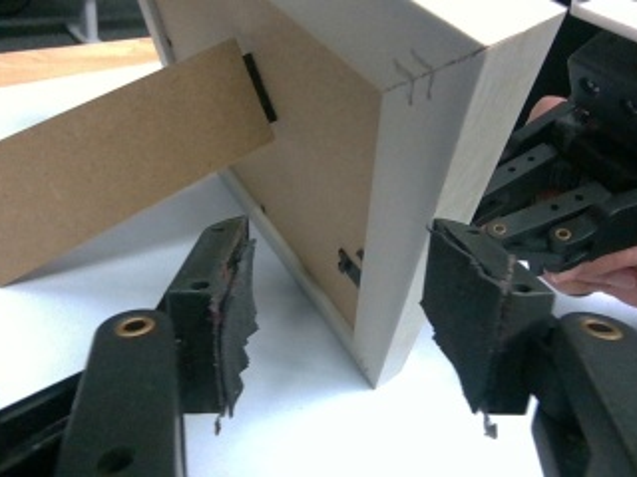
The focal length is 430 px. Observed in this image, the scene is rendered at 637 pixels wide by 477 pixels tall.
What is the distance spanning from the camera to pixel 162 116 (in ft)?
0.583

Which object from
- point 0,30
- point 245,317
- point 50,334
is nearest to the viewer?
point 245,317

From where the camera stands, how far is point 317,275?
0.245 metres

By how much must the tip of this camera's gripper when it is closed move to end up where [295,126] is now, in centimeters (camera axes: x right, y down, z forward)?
(-1.4, -5.3, 6.1)

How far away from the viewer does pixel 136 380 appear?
57 millimetres

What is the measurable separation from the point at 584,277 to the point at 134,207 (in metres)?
0.219

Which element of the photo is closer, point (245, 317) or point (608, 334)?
point (608, 334)

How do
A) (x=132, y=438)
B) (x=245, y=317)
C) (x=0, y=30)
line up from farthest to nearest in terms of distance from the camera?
(x=0, y=30)
(x=245, y=317)
(x=132, y=438)

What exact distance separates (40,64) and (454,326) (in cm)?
45.6

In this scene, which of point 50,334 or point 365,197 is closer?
point 365,197

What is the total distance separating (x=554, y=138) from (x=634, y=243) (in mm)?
54

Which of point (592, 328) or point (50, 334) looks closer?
point (592, 328)

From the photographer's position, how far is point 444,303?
3.71 inches

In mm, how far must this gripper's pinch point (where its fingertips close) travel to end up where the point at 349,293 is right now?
102

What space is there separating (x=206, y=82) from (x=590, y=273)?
7.70 inches

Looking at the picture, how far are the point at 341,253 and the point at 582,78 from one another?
0.117 metres

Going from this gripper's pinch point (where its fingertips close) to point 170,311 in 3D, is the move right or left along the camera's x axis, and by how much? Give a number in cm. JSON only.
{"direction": "left", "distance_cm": 3.0}

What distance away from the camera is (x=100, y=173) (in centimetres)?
18.6

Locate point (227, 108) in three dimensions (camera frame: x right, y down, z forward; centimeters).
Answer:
(-3.8, -5.5, 18.0)

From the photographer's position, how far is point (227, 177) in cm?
30.8

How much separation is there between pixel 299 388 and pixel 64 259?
0.481 ft

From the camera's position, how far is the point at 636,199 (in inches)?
6.37

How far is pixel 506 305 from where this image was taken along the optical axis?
0.245 ft

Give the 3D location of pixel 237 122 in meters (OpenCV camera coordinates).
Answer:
(-0.035, -0.050, 0.183)

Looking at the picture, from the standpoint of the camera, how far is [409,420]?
22.6 centimetres

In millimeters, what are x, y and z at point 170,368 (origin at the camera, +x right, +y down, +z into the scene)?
(-21, 18, 59)

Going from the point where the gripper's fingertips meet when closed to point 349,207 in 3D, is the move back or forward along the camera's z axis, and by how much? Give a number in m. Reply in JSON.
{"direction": "forward", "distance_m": 0.056}
